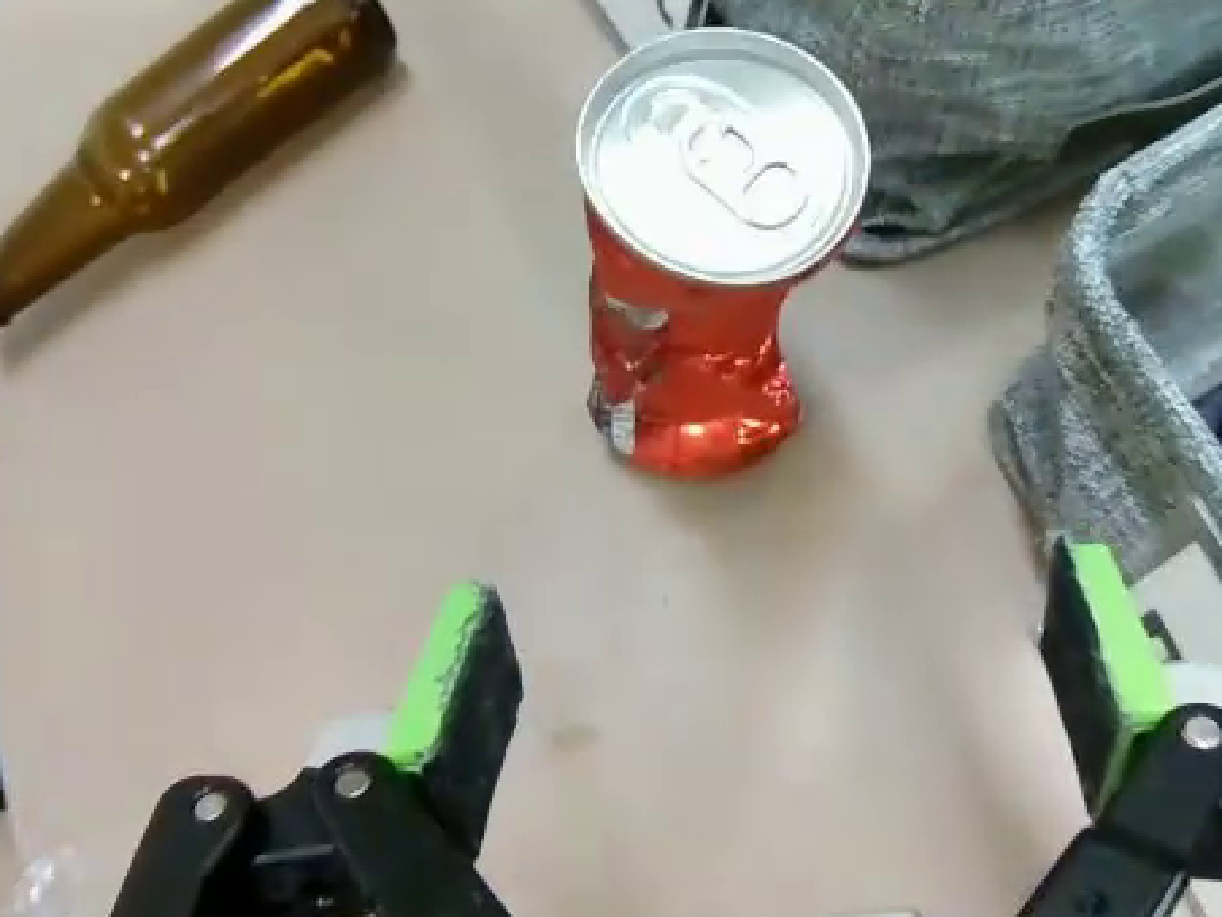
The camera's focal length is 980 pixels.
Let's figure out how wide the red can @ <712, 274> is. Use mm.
43 millimetres
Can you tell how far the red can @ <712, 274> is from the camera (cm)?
16.0 centimetres
